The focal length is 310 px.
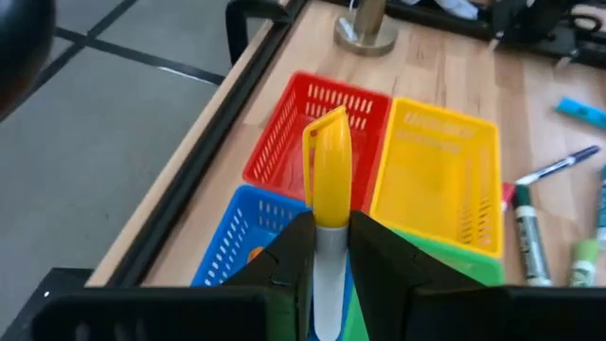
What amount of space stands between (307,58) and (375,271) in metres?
0.418

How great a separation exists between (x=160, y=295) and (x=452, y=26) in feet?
1.910

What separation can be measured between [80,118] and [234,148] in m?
1.488

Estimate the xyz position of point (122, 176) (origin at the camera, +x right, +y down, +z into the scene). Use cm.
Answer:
(-77.7, 1.3, 129.8)

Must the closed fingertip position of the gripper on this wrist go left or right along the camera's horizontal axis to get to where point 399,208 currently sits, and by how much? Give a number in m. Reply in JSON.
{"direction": "right", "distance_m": 0.091}

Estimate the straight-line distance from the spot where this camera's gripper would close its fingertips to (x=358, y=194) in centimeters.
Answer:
19.2

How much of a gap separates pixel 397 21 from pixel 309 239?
52.8 centimetres

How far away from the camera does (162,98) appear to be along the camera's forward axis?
5.036ft

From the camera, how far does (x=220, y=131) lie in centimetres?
35.1

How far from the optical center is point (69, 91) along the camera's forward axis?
1.528m

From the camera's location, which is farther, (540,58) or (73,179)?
(73,179)

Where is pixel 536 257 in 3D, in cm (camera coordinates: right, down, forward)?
(22.5, 8.1, 29.4)

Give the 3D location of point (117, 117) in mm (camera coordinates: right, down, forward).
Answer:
(-895, -266, 1456)

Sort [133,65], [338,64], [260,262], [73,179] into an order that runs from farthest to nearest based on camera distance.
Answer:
[133,65] → [73,179] → [338,64] → [260,262]

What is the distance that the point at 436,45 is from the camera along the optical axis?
48.1cm

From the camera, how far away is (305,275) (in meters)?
0.069

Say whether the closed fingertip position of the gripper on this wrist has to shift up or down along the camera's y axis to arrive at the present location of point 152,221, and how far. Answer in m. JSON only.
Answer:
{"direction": "down", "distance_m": 0.026}

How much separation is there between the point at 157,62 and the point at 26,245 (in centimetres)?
105.8

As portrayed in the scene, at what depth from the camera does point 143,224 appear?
288 millimetres

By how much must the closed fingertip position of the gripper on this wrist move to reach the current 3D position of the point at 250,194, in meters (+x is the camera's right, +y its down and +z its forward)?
(-0.058, -0.001, 0.160)

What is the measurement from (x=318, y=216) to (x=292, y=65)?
1.245 ft

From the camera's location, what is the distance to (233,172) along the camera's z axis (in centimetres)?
33.9

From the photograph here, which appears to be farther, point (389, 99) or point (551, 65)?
point (551, 65)

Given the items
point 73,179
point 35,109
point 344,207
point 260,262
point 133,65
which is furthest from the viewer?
point 133,65

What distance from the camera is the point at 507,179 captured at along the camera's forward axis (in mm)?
358

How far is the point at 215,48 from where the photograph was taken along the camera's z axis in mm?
1752

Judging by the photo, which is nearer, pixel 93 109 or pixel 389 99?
pixel 389 99
